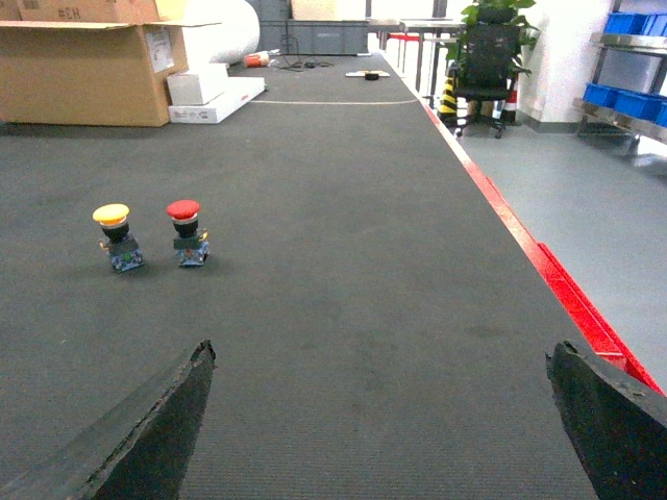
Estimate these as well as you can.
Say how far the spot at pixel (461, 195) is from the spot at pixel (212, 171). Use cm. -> ~49.2 centimetres
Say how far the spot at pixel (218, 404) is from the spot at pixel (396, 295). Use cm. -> ~23.1 centimetres
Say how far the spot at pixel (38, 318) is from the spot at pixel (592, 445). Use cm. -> ~52.2 centimetres
